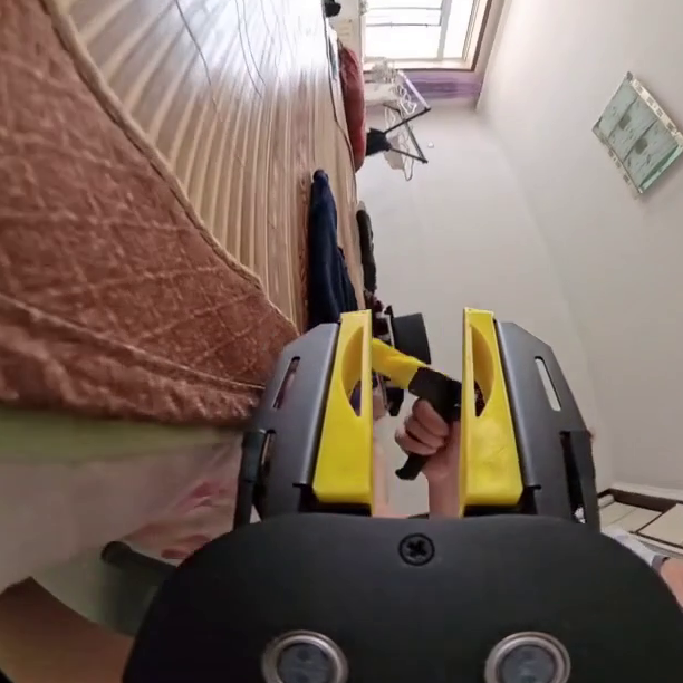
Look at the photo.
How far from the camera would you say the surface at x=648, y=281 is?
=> About 2.36 metres
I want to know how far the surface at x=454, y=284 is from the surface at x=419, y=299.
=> About 0.59 metres
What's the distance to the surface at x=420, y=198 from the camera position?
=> About 4.72 metres
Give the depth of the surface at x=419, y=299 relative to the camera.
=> About 4.47 metres
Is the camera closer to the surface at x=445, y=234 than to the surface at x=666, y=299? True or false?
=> False
